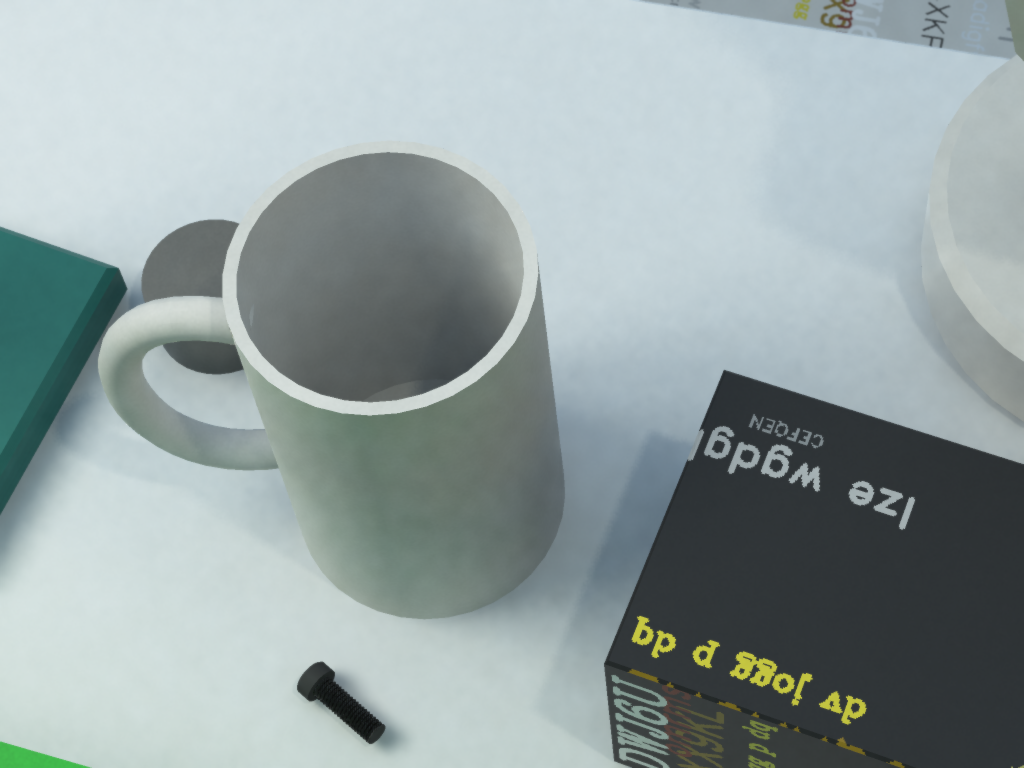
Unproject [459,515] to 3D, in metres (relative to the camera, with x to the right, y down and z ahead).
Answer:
(-0.012, 0.030, 0.555)

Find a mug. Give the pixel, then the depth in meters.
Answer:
(379, 323), 0.600 meters

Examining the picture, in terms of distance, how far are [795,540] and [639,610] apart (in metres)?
0.038

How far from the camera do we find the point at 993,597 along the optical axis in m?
0.526

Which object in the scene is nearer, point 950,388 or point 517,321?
point 517,321

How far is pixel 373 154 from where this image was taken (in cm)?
53.6

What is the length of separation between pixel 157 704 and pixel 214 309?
113 millimetres

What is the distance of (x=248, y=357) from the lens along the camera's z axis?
1.687 feet

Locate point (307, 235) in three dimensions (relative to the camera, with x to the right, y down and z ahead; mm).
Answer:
(-46, -33, 553)

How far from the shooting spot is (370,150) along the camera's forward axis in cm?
53.6

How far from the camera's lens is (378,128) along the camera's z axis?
671 mm

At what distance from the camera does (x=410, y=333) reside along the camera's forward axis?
1.992 ft

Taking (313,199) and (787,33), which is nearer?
(313,199)

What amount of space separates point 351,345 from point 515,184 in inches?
3.24

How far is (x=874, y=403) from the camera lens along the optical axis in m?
0.621

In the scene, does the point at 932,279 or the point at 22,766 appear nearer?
the point at 22,766

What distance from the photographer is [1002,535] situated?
53.2 centimetres

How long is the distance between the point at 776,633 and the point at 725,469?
1.59 inches
